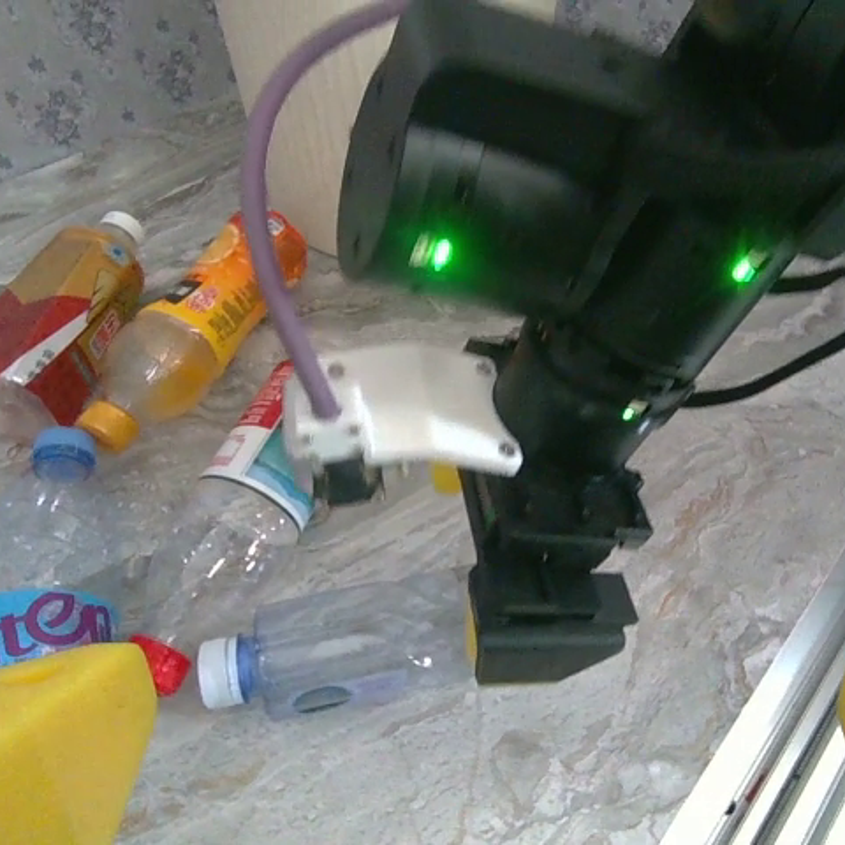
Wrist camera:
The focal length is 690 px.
If the wrist rolled 180 degrees so the camera is upside down, would the red label at (46, 317) show up to the right or left of the orange bottle at (196, 335)?
A) left
B) right
Answer: B)
If this photo were rotated 90 degrees clockwise, would the red label at (46, 317) be below or above the orange bottle at (196, 335)?
A) above
B) below
Answer: A)
